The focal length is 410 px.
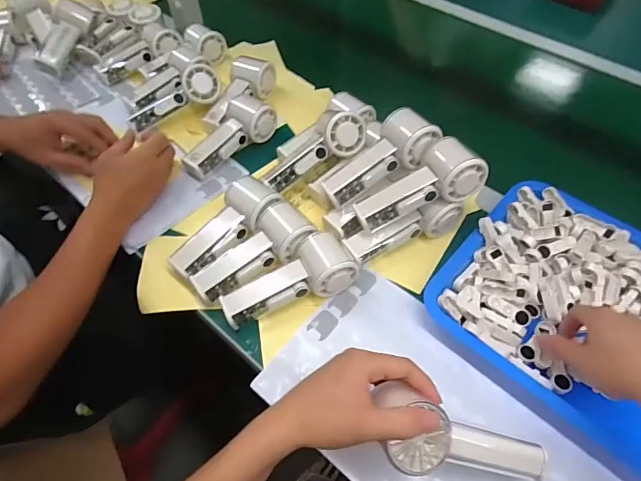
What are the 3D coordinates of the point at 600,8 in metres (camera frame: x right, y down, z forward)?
(0.604, -0.499, 0.883)

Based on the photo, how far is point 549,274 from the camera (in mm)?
474

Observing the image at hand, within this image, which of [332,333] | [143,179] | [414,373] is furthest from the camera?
[143,179]

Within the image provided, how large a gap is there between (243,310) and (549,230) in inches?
14.70

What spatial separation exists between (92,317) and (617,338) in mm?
698

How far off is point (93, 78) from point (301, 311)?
0.608m

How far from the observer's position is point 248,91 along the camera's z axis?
2.183ft

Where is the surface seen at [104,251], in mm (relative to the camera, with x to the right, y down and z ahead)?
(-257, 14, 491)

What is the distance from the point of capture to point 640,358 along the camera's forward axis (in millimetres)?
320

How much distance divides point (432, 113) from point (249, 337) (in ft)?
2.117

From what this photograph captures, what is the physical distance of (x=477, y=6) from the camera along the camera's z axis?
1010mm

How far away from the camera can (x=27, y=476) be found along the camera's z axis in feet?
2.104

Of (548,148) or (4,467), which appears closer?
(4,467)

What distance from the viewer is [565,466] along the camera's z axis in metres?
0.375

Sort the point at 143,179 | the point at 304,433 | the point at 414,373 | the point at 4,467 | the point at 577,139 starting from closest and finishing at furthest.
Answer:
the point at 304,433 < the point at 414,373 < the point at 143,179 < the point at 4,467 < the point at 577,139

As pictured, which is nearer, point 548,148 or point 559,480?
point 559,480

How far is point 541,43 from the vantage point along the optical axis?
83.9 centimetres

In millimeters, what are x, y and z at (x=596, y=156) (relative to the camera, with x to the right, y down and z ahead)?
(506, -153, 747)

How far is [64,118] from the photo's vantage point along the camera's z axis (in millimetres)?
586

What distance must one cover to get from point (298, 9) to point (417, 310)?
918mm

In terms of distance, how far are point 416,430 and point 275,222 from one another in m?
0.282

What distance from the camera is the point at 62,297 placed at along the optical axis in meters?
0.446
